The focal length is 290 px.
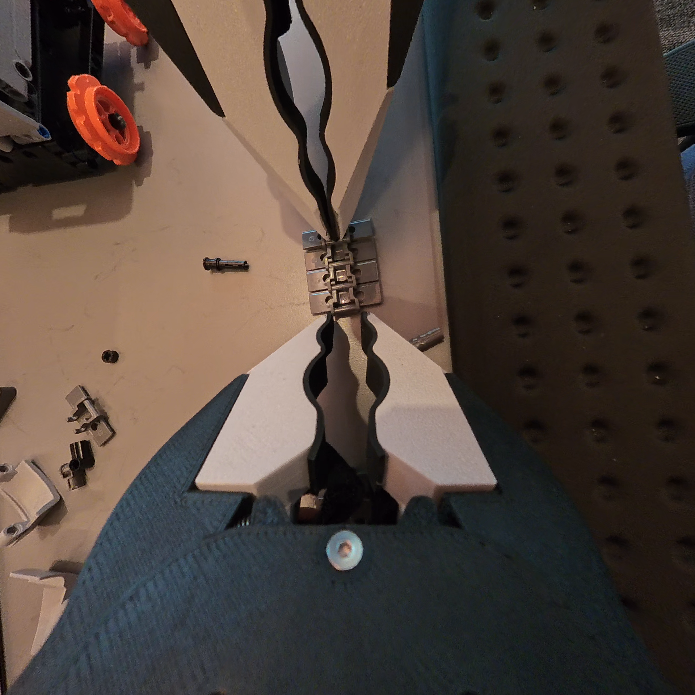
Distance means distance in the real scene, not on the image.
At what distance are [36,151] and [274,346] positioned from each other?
6.52 inches

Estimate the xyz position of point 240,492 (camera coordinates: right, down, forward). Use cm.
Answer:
(-2.3, 3.1, 6.2)

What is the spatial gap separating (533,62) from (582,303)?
112 millimetres

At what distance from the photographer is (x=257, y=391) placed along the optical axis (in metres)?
0.088

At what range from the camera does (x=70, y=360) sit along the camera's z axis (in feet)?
0.587

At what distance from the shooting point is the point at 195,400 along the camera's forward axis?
164 mm

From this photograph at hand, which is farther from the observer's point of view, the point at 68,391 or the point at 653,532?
the point at 68,391

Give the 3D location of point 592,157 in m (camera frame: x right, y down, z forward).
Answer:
(0.105, -0.081, 0.125)

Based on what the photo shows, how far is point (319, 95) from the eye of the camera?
171 millimetres

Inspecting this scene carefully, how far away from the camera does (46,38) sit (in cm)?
16.3

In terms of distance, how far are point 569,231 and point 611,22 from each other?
0.098 m

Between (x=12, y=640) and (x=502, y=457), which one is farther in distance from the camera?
(x=12, y=640)

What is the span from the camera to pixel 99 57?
0.172 metres

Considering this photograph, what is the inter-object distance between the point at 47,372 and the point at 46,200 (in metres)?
0.114

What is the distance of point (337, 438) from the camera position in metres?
0.151

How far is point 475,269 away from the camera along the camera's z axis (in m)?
0.131

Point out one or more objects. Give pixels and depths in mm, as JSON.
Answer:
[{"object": "small black bushing", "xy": [109, 356], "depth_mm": 174}, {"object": "short grey plastic track-link strip", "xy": [342, 272], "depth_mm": 155}, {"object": "pale beige table", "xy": [180, 233], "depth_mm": 176}, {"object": "orange-wheeled black model", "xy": [101, 120], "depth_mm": 159}, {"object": "slim black pin", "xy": [225, 264], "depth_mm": 163}]

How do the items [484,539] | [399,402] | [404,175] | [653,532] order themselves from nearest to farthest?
[484,539] < [399,402] < [653,532] < [404,175]
